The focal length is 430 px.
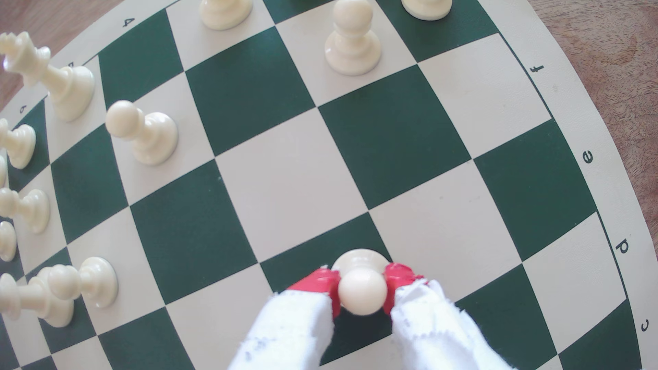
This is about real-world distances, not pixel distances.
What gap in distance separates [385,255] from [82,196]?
0.382ft

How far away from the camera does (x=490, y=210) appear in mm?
128

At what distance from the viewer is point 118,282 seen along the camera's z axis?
128 mm

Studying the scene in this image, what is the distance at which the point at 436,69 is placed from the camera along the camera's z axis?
5.41 inches

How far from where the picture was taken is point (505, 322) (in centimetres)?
12.2

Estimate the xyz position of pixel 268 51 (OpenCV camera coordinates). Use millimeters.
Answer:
(-27, -50, 141)

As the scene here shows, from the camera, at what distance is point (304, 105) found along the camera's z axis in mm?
136

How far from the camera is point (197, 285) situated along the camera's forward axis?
0.127m

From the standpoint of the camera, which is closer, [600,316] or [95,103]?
[600,316]

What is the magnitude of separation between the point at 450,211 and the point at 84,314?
0.140m

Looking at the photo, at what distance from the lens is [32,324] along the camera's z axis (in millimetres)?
126

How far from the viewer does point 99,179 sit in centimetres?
13.5

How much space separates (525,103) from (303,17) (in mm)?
86

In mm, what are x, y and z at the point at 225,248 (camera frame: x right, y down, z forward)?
(-38, 17, 129)

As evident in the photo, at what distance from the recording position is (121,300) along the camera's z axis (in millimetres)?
127

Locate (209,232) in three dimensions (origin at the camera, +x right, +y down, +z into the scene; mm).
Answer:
(-44, 13, 130)

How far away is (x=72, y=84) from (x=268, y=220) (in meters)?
0.102

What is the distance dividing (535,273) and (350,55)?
0.307 feet

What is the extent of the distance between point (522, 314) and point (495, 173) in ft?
0.156
